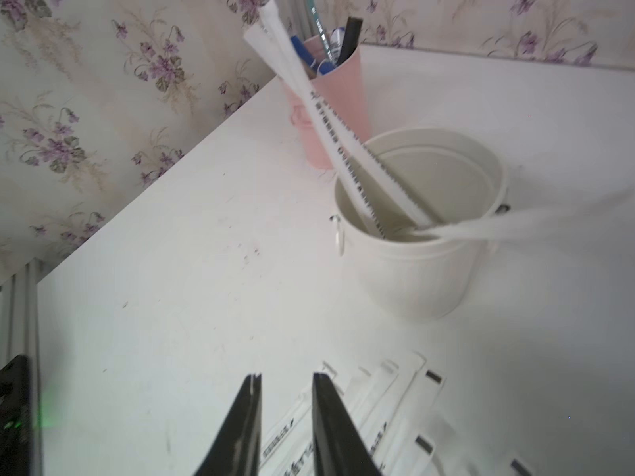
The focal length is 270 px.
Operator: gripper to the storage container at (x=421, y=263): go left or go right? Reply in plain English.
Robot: That's right.
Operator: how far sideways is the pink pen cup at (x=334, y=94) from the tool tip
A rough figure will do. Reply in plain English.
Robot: Looks like 0.05 metres to the right.
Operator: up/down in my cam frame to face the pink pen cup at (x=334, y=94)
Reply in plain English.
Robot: Move up in the image.
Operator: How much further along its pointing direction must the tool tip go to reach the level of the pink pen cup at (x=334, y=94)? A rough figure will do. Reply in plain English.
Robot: 0.25 metres more.
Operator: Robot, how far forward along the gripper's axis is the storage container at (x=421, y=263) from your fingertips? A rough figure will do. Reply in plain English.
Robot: Close to 0.07 metres.
